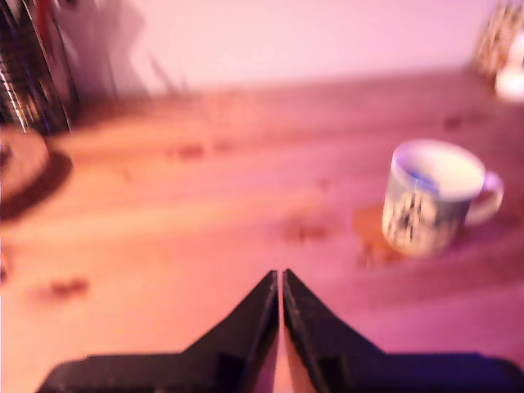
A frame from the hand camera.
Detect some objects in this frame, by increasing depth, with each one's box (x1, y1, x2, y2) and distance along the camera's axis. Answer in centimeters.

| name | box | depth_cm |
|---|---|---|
| round wooden board | [0, 125, 49, 203] | 51.4 |
| dark metal container | [0, 0, 79, 136] | 53.9 |

